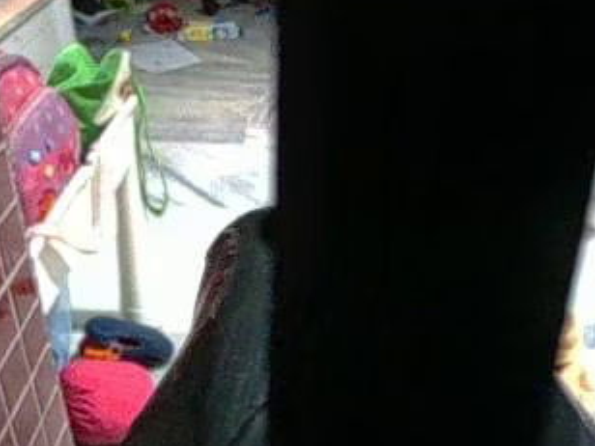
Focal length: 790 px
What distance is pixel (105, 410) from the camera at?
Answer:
1.034 m.
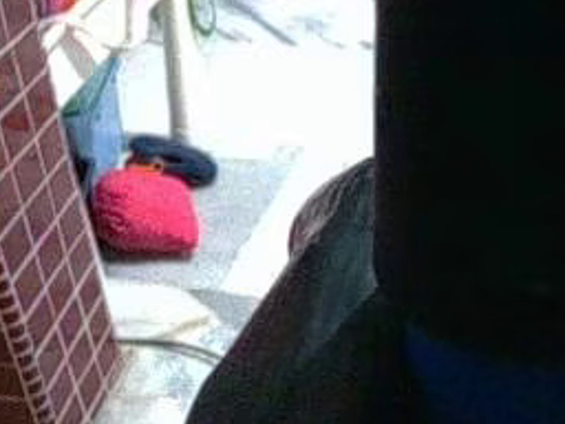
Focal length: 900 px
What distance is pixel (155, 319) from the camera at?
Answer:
1.208 m.
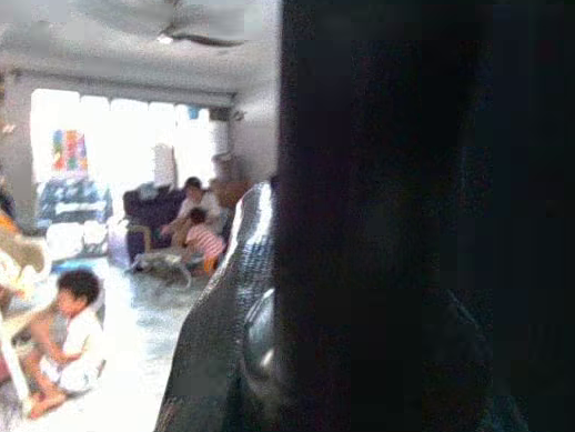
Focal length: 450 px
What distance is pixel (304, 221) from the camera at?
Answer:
0.060 m.
